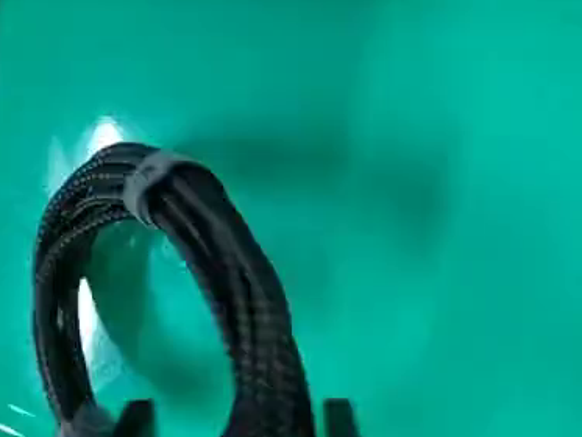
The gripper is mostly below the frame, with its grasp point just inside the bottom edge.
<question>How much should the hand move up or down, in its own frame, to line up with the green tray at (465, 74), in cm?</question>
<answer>Up: 9.3 cm.</answer>
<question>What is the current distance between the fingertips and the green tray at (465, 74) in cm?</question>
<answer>About 12.2 cm.</answer>
